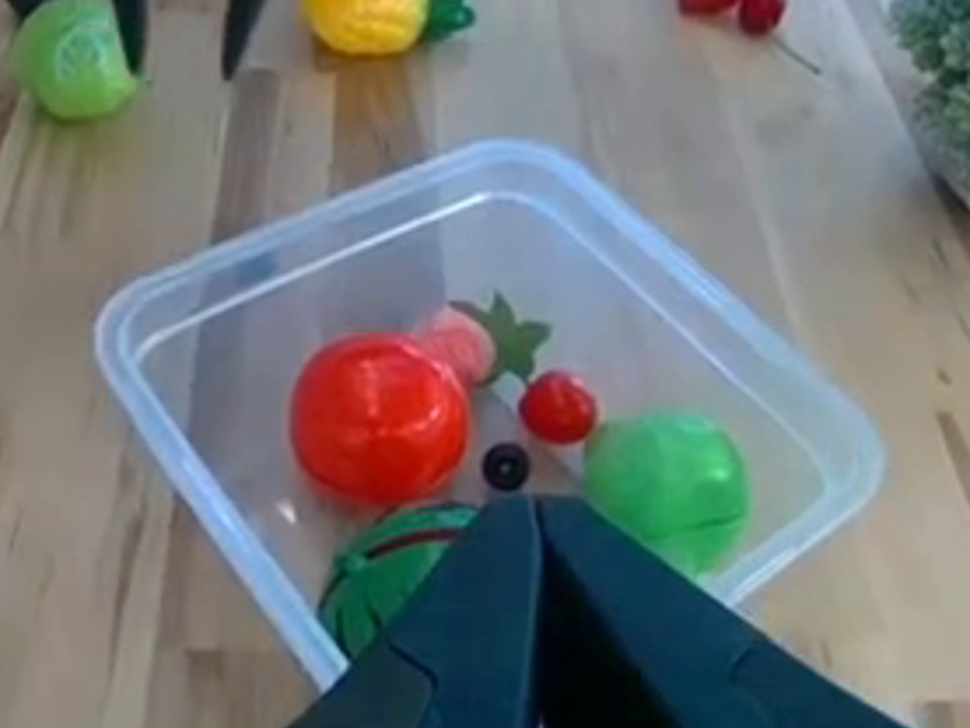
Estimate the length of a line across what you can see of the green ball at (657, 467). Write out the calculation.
Actual size ≈ 4.7 cm
Endpoints: (602, 428), (741, 528)
Apparent size = √((741 − 602)² + (528 − 428)²) = 171 px
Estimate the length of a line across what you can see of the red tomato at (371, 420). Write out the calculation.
Actual size ≈ 5.3 cm
Endpoints: (292, 420), (467, 420)
Apparent size = 467 − 292 = 175 px
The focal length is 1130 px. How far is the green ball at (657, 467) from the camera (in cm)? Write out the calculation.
Distance from the camera = focal length × actual size ÷ apparent size = 1130 × 4.7 ÷ 171 = 31.1 cm
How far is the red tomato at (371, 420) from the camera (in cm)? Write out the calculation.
Distance from the camera = focal length × actual size ÷ apparent size = 1130 × 5.3 ÷ 175 = 34.2 cm
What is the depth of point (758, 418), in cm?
41.0
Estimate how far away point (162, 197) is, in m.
0.449
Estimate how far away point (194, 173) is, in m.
0.460
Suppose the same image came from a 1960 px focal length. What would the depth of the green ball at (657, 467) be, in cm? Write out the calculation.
Distance from the camera = focal length × actual size ÷ apparent size = 1960 × 4.7 ÷ 171 = 53.9 cm
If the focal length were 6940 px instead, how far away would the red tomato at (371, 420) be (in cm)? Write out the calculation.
Distance from the camera = focal length × actual size ÷ apparent size = 6940 × 5.3 ÷ 175 = 210.2 cm
